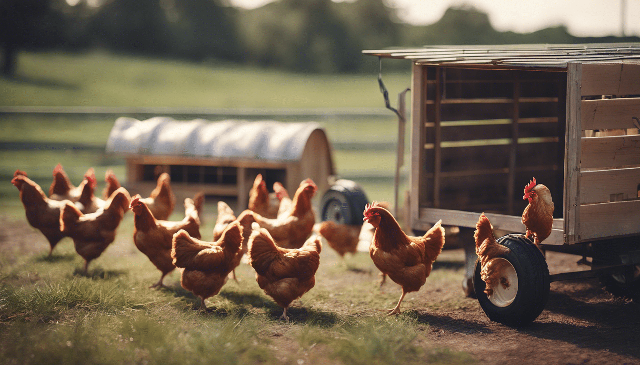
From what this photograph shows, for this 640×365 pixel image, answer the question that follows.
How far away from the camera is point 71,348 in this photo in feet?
13.2

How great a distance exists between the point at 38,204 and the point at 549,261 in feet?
22.2

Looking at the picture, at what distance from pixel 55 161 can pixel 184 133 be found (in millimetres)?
10576

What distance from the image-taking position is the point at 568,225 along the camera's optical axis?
4.61m

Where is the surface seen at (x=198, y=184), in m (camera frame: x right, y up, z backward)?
(-2.19, -0.03, -9.81)

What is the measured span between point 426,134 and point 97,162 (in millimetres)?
12009

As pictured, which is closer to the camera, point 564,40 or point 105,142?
point 105,142

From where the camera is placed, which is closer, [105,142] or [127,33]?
[105,142]

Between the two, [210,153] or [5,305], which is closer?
[5,305]

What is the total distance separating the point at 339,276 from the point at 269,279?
6.52 feet

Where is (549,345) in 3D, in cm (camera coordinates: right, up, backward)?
(187, -133, -443)

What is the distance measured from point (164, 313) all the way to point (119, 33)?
43.9 metres

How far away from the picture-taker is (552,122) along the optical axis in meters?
7.96

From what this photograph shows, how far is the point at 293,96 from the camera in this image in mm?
35781

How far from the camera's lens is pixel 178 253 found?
17.2ft

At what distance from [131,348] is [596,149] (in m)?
4.15

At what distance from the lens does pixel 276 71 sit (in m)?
43.1

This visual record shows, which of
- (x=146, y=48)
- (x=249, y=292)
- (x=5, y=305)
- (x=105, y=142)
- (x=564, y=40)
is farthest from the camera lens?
(x=146, y=48)

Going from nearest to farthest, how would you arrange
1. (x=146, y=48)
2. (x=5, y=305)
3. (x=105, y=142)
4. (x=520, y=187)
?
(x=5, y=305) < (x=520, y=187) < (x=105, y=142) < (x=146, y=48)

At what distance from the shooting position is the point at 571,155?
4512mm

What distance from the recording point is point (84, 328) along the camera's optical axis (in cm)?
450

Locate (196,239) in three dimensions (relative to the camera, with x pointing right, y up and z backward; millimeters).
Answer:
(-1248, -579, -5492)

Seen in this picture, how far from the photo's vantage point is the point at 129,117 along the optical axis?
15375 mm
